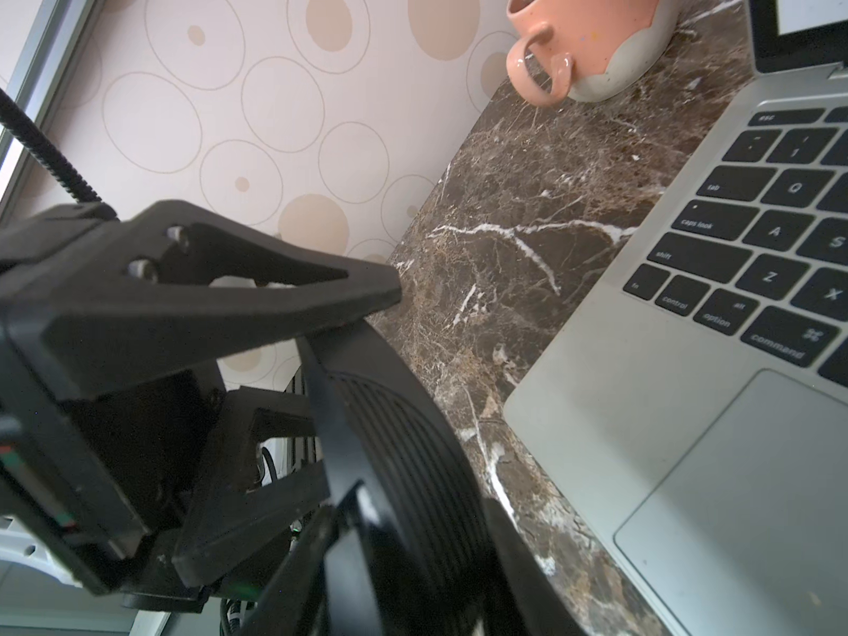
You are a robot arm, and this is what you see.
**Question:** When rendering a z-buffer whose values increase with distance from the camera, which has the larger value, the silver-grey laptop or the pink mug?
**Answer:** The pink mug

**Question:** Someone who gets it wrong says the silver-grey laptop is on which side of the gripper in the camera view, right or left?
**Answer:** Left

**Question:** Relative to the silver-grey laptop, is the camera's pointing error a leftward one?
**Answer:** Yes

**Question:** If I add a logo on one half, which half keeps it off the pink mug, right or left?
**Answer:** Left

